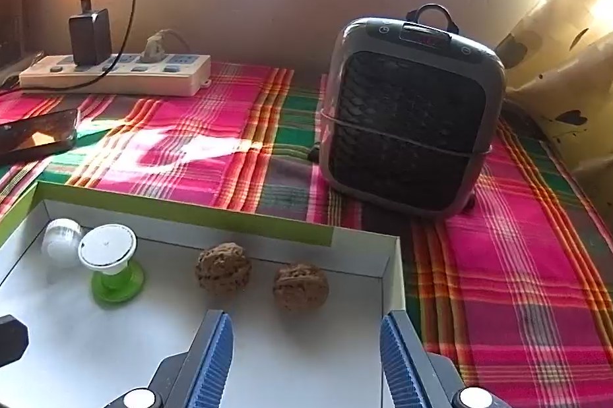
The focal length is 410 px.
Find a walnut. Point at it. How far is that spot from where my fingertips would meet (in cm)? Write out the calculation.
Where the fingertips would meet: at (305, 330), depth ≈ 12.9 cm
Walnut: at (299, 287), depth ≈ 20.8 cm
Forward = object depth - fingertip depth = 20.8 - 12.9 = 7.9 cm
Right of the fingertips ≈ -0.2 cm
Down from the fingertips ≈ -0.1 cm
Total distance = √(forward² + right² + down²) = √(7.9² + (-0.2)² + (-0.1)²) = 7.9 cm
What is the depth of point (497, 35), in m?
0.453
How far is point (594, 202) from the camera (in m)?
0.542
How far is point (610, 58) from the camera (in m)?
0.333
